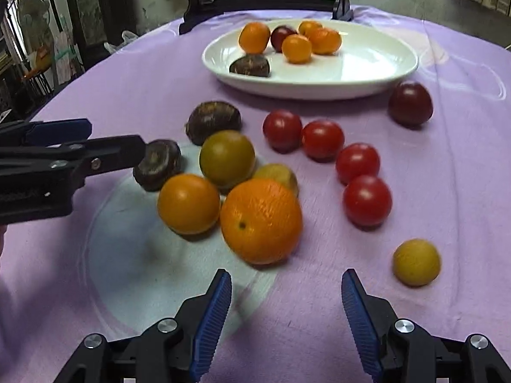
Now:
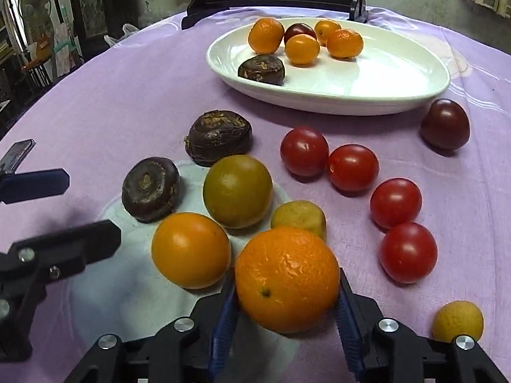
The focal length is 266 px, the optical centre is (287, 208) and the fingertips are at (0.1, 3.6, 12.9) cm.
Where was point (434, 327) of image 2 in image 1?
[393, 264]
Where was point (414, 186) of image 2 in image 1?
[373, 149]
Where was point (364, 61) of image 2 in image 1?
[342, 55]
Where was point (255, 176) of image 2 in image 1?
[240, 144]
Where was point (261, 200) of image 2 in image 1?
[244, 164]
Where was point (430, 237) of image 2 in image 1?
[386, 186]
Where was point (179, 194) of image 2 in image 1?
[181, 167]
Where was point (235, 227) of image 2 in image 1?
[225, 186]
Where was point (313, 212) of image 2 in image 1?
[283, 170]
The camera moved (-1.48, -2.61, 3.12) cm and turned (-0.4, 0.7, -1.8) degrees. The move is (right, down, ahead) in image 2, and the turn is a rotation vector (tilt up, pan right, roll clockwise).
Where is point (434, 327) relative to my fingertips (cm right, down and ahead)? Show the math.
Match in image 1: (393, 264)
Lens distortion: too large to triangulate
Depth by eye ~ 10.3 cm
Right of the camera ~ 7.0 cm
Down from the camera ~ 5.7 cm
Offset = (right, down, depth) - fingertips = (7.0, 5.7, 10.3) - (0.1, 3.6, 12.9) = (6.9, 2.1, -2.6) cm
Would the fingertips close on that exact spot? no
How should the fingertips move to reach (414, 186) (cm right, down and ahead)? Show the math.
Match in image 1: (373, 149)
Lens distortion: too large to triangulate
Depth by eye ~ 13.3 cm
Right of the camera ~ 6.9 cm
Down from the camera ~ -1.2 cm
Offset = (right, down, depth) - fingertips = (6.9, -1.2, 13.3) - (0.1, 3.6, 12.9) = (6.8, -4.8, 0.4) cm
Would the fingertips close on that exact spot? no
